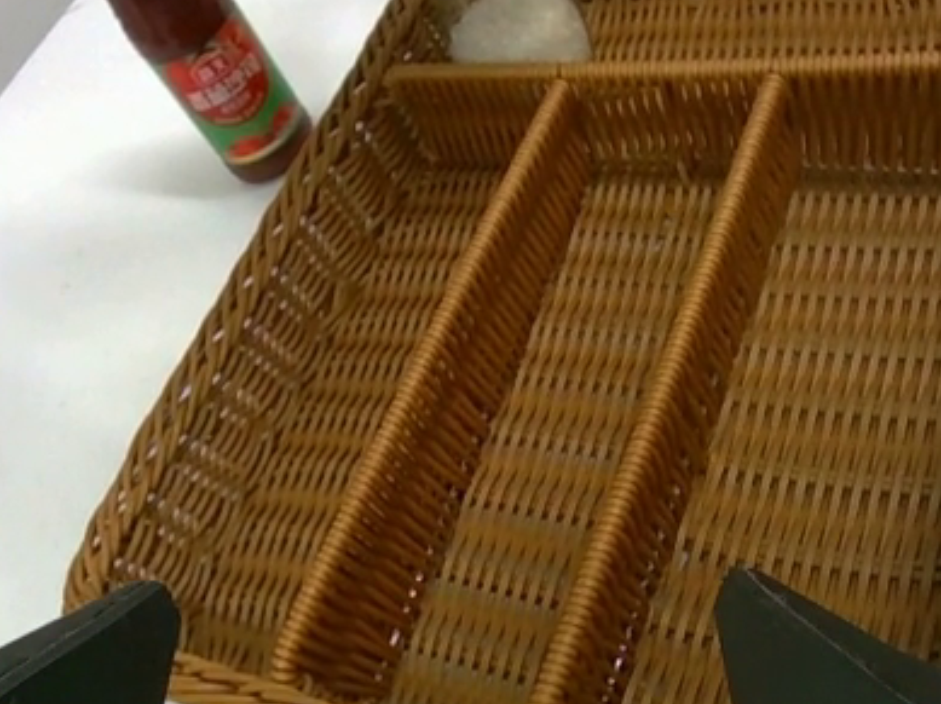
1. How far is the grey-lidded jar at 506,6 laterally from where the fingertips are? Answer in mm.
Right 20 millimeters.
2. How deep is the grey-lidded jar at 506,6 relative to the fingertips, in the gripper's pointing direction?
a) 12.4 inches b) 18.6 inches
a) 12.4 inches
